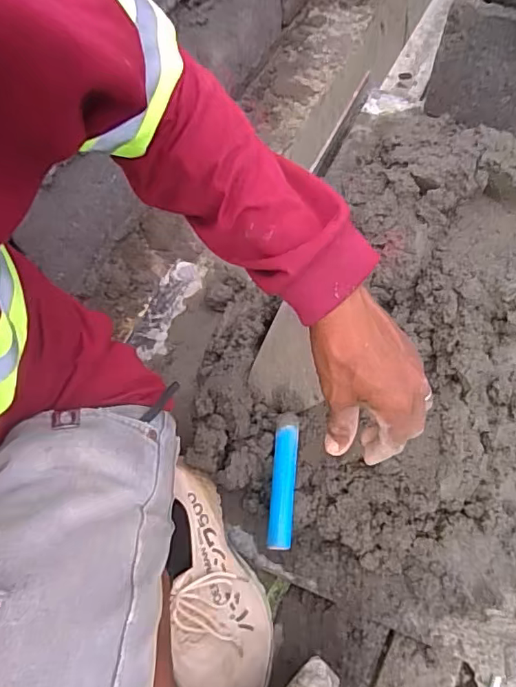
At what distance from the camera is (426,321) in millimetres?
653

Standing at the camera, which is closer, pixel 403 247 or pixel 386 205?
pixel 403 247

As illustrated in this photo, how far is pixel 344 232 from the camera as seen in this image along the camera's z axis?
14.37 inches

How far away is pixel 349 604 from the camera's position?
0.557 metres

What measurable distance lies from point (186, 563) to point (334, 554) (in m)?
0.172

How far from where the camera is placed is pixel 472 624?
1.737 ft

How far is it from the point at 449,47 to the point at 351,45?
1.724 feet

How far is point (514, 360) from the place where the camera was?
26.51 inches

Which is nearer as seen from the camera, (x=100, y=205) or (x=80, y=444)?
(x=80, y=444)

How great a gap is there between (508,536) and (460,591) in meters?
0.088

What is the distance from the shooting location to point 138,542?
0.351m

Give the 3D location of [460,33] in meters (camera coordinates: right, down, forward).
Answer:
(0.332, -0.494, 0.793)

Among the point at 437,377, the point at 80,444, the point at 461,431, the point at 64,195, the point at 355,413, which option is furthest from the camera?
the point at 64,195

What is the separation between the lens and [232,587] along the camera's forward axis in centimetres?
54.3

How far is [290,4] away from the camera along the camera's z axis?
4.164ft

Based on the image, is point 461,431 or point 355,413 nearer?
point 355,413

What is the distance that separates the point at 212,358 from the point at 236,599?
30.3 centimetres

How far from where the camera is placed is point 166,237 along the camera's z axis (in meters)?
1.015

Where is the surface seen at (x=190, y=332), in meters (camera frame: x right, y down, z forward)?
(-0.092, -0.010, 0.765)

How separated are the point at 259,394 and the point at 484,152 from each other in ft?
1.565

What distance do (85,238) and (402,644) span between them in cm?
78.2

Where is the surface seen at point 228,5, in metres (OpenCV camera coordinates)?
(-0.048, -0.669, 1.048)

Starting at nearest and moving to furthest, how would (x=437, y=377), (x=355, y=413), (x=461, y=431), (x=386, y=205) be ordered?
1. (x=355, y=413)
2. (x=461, y=431)
3. (x=437, y=377)
4. (x=386, y=205)
